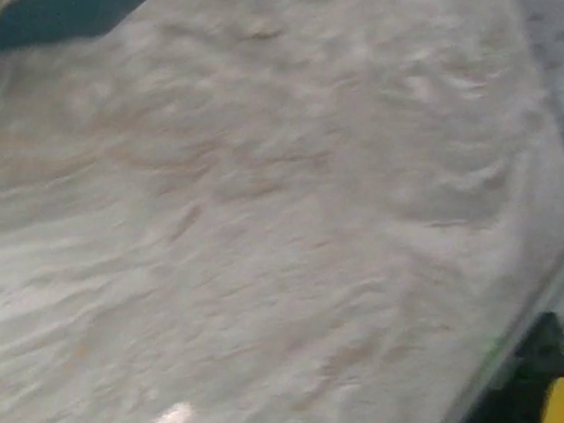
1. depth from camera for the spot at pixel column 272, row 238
31.3 cm.
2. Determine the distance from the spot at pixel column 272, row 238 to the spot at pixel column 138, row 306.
8.7 cm.
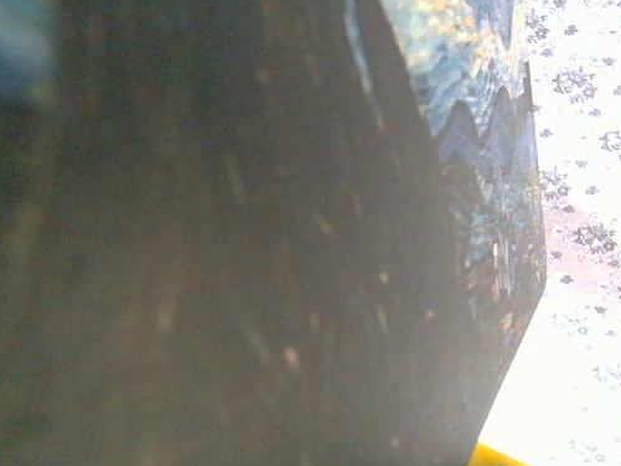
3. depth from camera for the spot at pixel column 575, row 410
65.2 cm.
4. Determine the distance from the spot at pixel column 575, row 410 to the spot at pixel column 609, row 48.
46.0 cm.
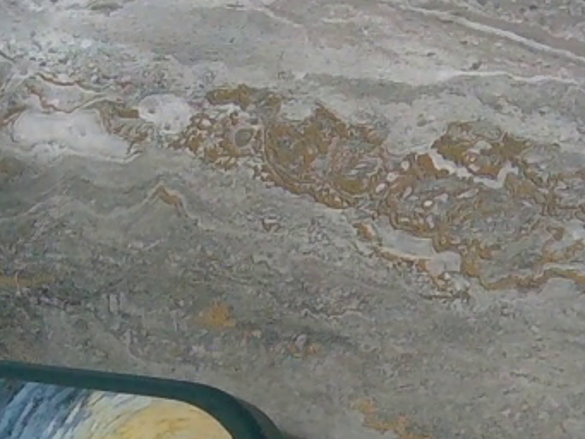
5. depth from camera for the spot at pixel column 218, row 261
18.6 cm.
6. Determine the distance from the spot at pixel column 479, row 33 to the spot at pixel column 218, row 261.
9.9 cm.
